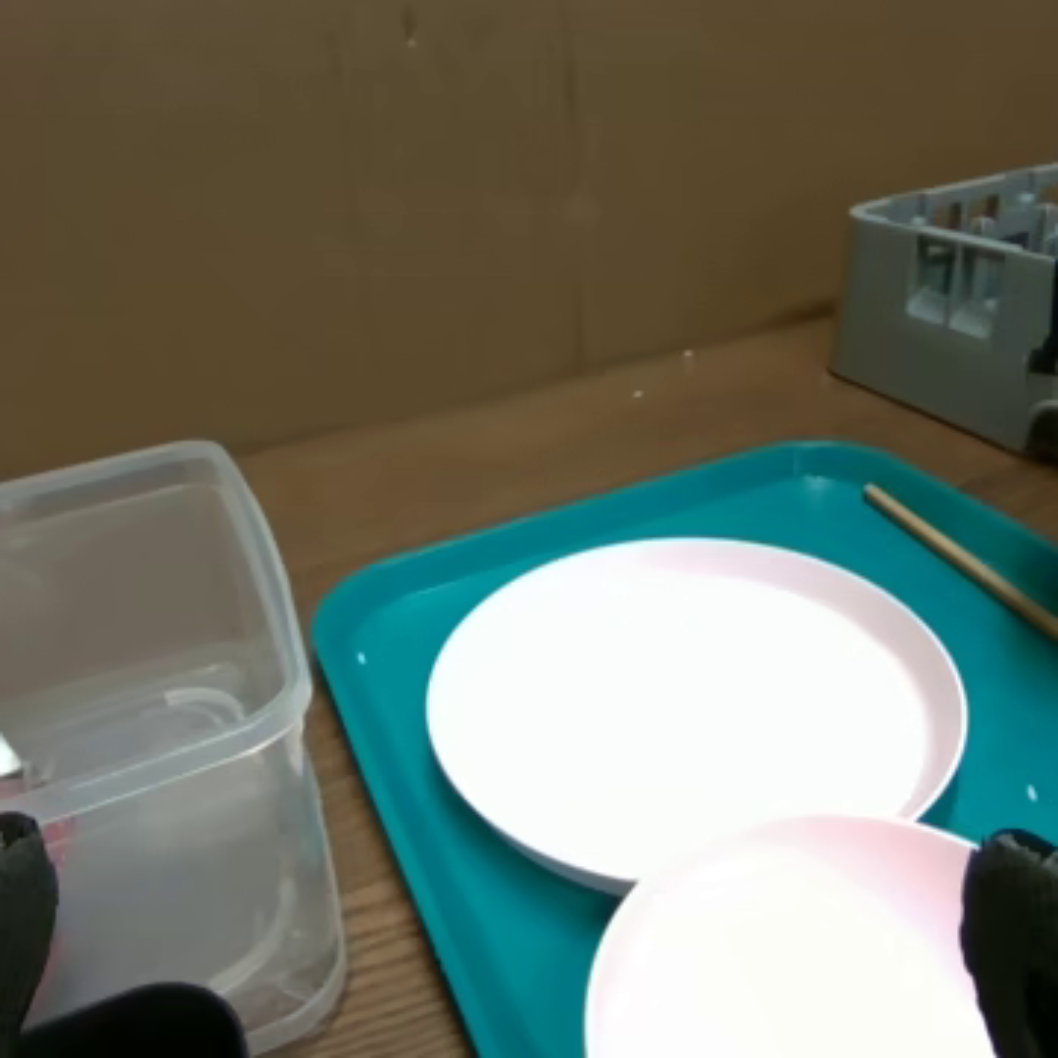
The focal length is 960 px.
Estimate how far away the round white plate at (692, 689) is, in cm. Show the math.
Actual size ≈ 18.3 cm
Edges: (443, 763), (932, 636)
Apparent size = √((932 - 443)² + (763 - 636)²) = 505 px
Depth = focal length × actual size / apparent size = 960 × 18.3 / 505 = 34.8 cm
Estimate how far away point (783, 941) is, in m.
0.240
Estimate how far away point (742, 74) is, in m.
0.616
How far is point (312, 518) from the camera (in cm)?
52.2
